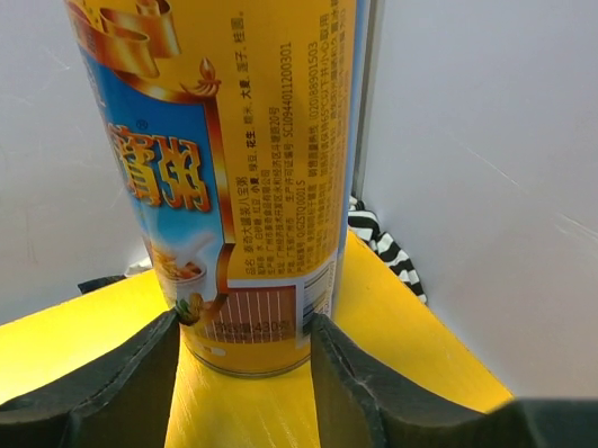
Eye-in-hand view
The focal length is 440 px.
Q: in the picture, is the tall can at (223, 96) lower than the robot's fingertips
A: No.
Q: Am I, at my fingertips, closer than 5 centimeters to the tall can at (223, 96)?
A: No.
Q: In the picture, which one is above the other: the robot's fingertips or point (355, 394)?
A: The robot's fingertips.
